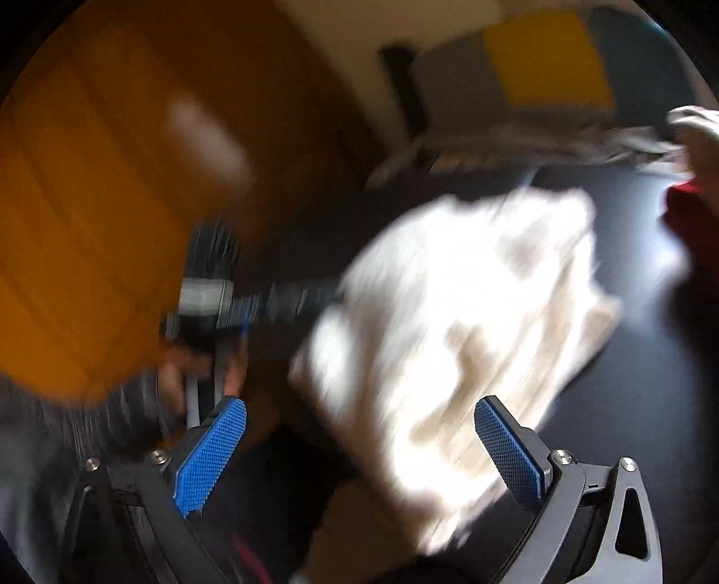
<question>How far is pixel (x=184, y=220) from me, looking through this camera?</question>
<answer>About 933 mm from the camera.</answer>
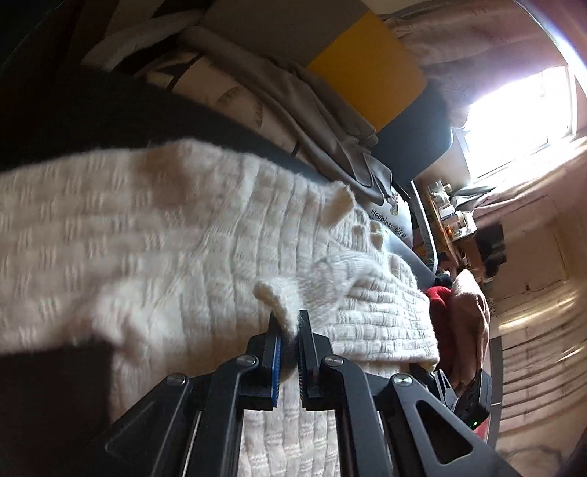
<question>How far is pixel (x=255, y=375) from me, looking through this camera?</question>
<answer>About 72 mm from the camera.</answer>
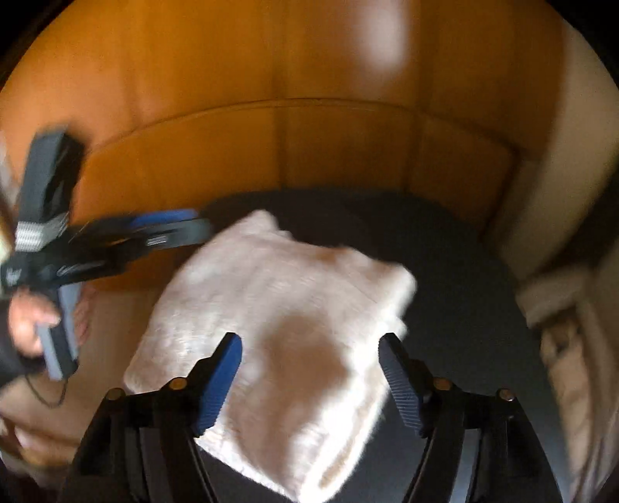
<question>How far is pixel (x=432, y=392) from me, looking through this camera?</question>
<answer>About 73 mm from the camera.</answer>
